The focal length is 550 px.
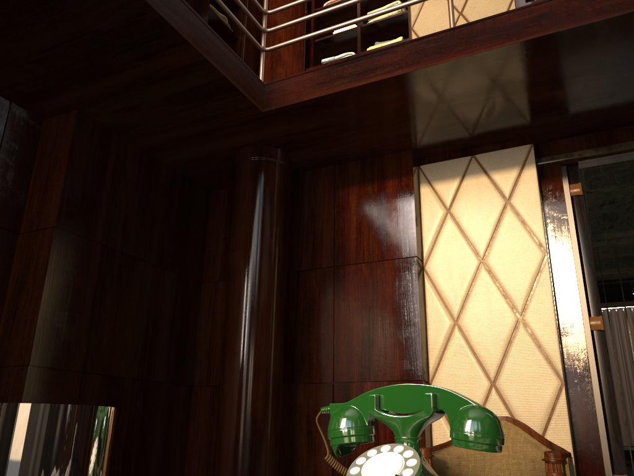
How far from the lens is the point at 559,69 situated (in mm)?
2316

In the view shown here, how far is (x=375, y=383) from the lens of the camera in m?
2.66

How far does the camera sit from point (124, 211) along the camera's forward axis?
9.32 feet

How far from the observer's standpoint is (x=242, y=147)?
299cm

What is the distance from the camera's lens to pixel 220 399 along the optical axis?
2613 mm

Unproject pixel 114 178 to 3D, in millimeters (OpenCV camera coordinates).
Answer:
(-1038, -306, 2811)

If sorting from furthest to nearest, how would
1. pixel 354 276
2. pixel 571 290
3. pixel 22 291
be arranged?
pixel 354 276 > pixel 571 290 > pixel 22 291

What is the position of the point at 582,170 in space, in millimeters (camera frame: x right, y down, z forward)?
(1644, -415, 3395)

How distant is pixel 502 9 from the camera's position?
310cm

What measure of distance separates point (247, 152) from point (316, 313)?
942 mm

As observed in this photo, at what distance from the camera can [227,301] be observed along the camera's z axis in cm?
277

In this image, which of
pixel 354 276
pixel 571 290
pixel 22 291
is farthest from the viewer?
pixel 354 276

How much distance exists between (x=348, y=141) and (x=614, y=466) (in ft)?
6.35

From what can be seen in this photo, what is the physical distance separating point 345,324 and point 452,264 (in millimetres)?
622

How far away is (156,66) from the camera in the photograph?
234cm

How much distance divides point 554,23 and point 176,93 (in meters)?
1.63

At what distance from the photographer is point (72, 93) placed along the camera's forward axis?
2543mm

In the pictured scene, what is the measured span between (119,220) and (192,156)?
22.2 inches

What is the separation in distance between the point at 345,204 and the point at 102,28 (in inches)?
58.8

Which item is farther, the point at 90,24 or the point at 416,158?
the point at 416,158

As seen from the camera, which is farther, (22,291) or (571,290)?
(571,290)

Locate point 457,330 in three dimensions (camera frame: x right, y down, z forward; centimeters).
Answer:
(68, 45, 266)

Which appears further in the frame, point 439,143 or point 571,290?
point 439,143
